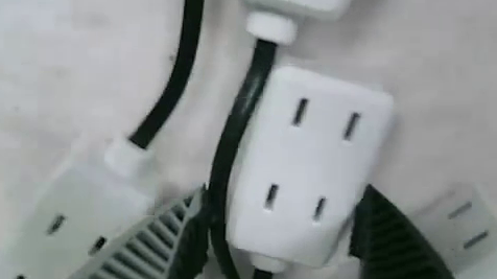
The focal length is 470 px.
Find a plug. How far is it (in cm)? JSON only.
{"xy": [320, 130], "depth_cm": 10.2}
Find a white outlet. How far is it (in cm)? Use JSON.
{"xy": [90, 201], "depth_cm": 11.5}
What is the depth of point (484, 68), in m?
0.117
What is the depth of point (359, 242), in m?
0.106
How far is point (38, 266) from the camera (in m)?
0.122
